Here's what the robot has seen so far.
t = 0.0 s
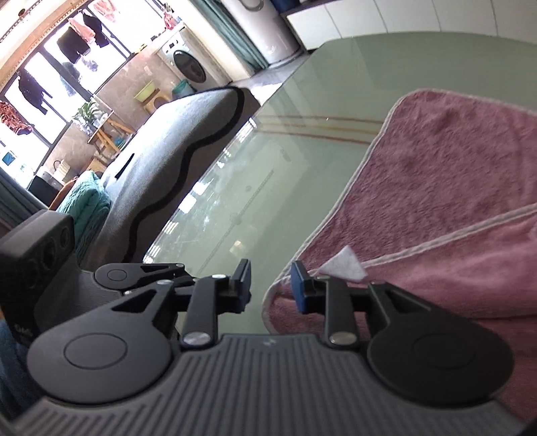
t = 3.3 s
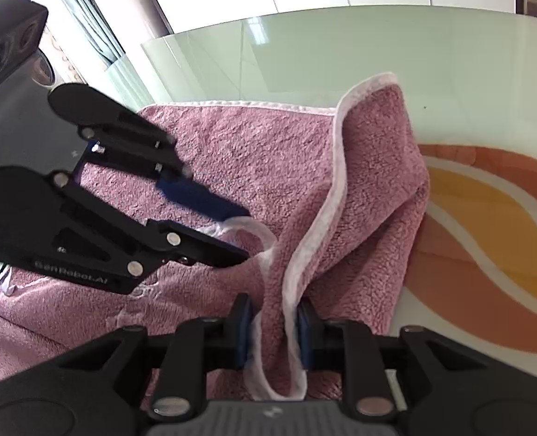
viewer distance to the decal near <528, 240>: 14.8 cm.
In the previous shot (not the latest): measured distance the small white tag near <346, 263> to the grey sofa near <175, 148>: 78.5 cm.
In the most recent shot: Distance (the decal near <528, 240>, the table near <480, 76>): 16.9 cm.
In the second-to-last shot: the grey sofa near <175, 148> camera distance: 81.8 cm.
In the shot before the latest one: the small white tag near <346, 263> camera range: 20.0 cm.
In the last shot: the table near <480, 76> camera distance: 24.0 cm.
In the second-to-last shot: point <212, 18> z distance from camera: 171.2 cm.
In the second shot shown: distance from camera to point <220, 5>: 165.2 cm.
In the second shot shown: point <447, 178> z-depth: 19.1 cm.
